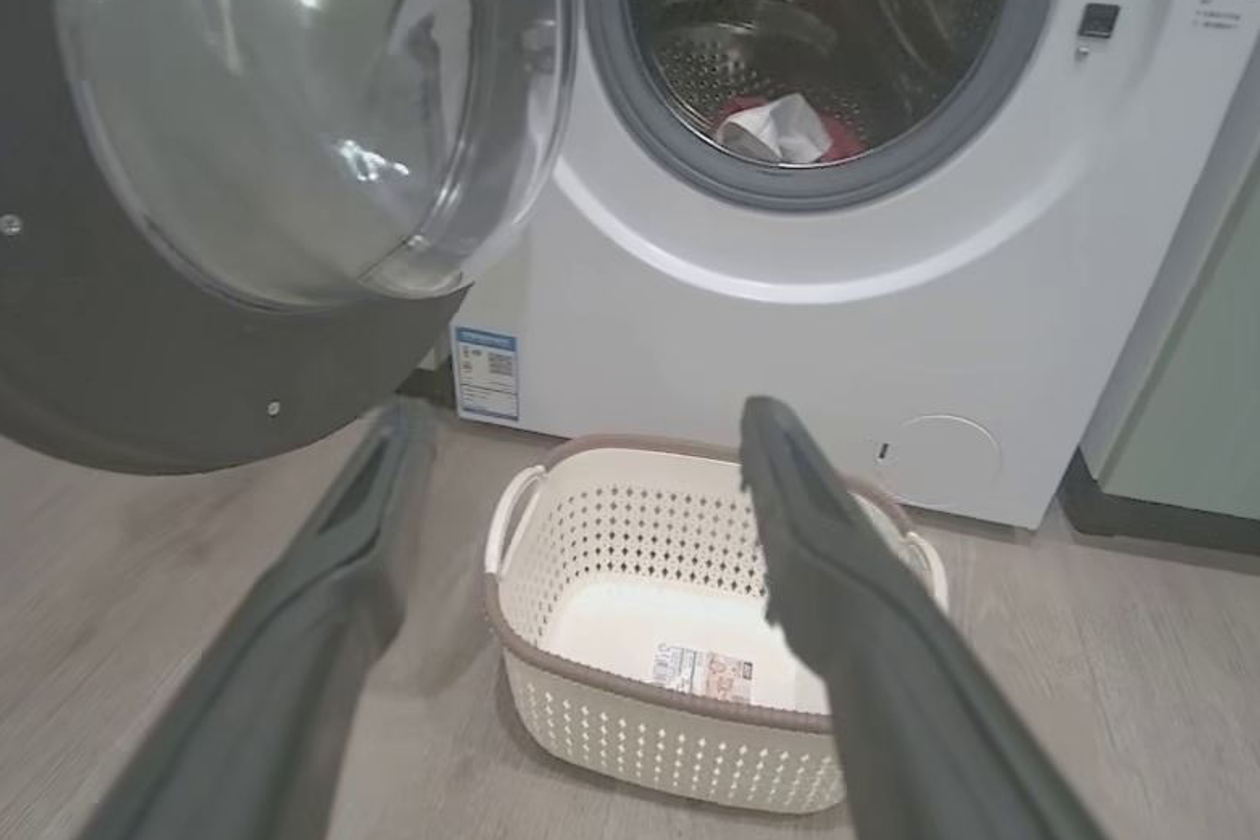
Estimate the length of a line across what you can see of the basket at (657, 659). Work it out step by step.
Actual size ≈ 27.5 cm
Endpoints: (584, 439), (704, 798)
Apparent size = √((704 − 584)² + (798 − 439)²) = 379 px
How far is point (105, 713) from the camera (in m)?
0.61
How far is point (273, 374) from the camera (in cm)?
42.8
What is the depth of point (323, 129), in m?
0.38
